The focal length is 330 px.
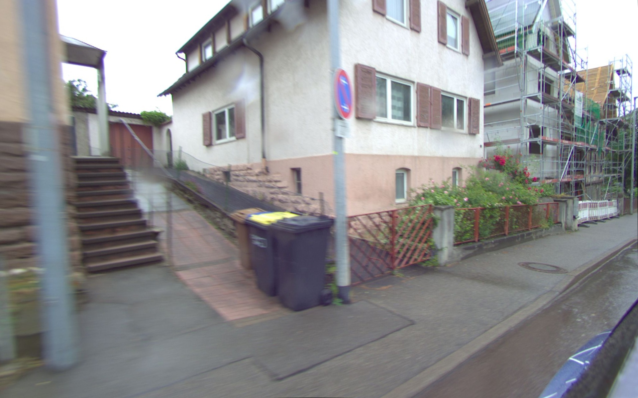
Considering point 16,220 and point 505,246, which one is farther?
point 505,246

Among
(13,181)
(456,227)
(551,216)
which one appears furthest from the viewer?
(551,216)

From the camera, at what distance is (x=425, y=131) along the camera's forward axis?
1018cm

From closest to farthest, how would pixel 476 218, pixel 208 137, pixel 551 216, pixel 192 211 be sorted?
pixel 476 218 → pixel 192 211 → pixel 551 216 → pixel 208 137

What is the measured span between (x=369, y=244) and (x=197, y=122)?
33.4ft

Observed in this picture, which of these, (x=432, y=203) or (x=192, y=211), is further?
(x=192, y=211)

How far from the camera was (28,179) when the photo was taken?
13.6 ft

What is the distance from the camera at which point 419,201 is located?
7.06m

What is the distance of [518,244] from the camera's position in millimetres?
8445

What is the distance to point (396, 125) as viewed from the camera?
30.2ft

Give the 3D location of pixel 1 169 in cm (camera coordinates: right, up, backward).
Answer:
(-378, 30, -397)

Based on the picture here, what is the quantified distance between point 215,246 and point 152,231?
3.66 feet

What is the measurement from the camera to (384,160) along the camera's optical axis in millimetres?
8840

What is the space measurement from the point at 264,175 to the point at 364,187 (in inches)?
134

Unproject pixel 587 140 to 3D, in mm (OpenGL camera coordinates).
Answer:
(17457, 3372, -21135)

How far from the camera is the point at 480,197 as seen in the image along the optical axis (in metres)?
7.79

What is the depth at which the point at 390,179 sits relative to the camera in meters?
9.06

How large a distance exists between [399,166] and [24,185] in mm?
8178

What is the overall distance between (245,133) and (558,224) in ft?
35.7

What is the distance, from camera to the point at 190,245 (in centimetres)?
613

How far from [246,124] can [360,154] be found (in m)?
4.57

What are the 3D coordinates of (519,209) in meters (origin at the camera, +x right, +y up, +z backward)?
(5.80, -0.38, -9.35)

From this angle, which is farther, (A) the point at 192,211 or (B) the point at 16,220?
(A) the point at 192,211
